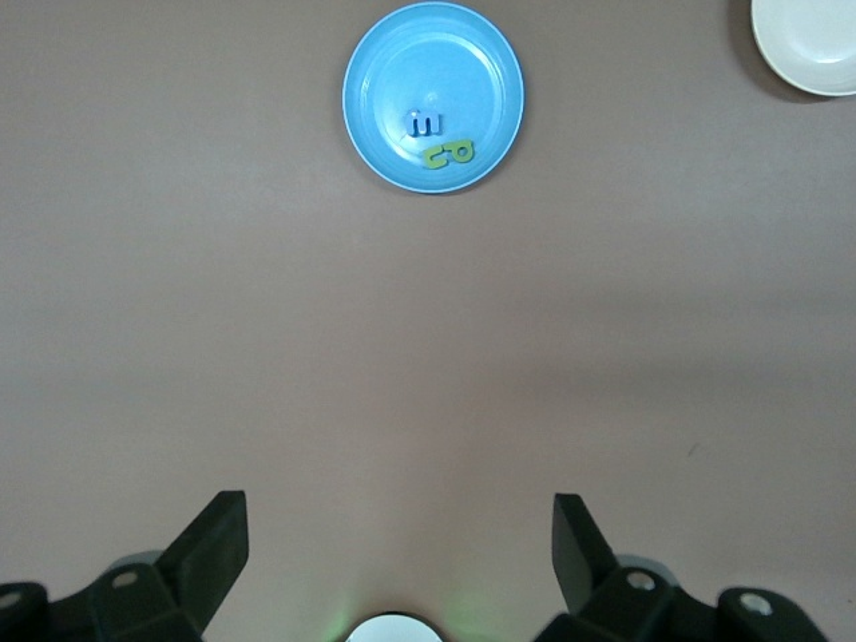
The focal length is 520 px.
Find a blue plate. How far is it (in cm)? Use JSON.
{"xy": [442, 60], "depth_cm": 57.4}
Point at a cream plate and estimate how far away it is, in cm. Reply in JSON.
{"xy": [808, 40], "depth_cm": 55.7}
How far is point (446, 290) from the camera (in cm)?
62.9
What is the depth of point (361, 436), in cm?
66.7
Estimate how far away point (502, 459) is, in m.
0.666
